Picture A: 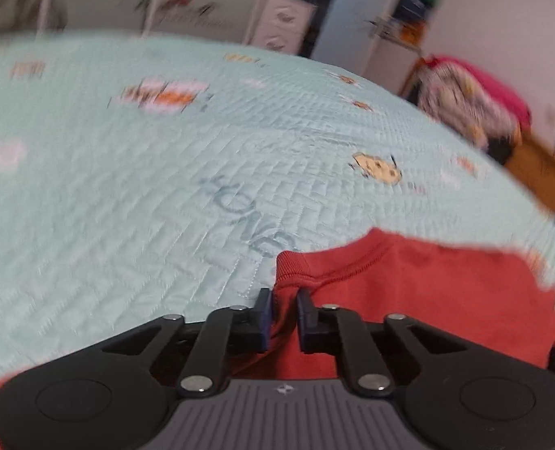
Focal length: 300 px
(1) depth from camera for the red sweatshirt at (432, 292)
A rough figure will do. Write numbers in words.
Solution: Twenty-four centimetres
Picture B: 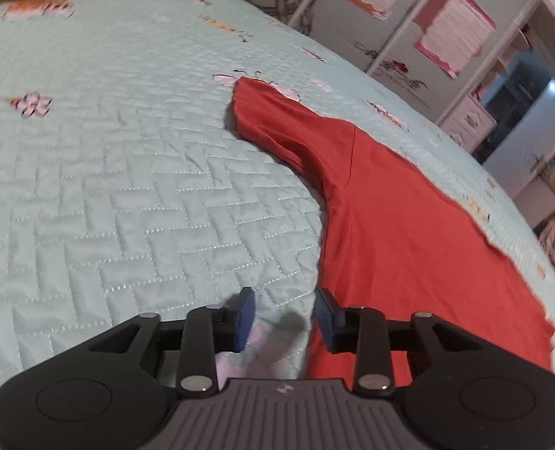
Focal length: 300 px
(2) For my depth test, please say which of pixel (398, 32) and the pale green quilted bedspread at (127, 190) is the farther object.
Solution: Pixel (398, 32)
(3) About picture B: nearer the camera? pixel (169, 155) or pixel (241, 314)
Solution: Pixel (241, 314)
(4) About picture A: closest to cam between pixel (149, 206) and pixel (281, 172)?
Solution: Pixel (149, 206)
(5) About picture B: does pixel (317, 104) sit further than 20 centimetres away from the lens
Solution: Yep
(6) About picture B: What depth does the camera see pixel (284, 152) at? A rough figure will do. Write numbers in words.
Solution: Twenty-seven centimetres
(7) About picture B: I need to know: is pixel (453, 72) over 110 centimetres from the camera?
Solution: Yep
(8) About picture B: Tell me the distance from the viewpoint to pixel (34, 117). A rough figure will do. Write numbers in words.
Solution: Fifteen centimetres
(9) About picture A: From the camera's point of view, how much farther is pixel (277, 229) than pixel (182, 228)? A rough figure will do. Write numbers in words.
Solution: Three centimetres
